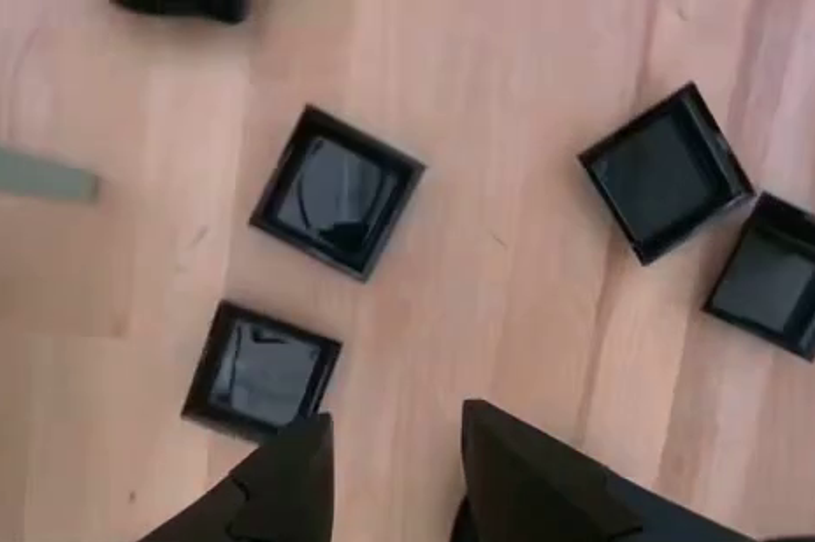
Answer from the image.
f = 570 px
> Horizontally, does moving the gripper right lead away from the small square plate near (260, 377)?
Yes.
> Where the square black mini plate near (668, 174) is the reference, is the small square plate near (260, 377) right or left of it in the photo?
left
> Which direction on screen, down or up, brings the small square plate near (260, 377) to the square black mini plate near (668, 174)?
up
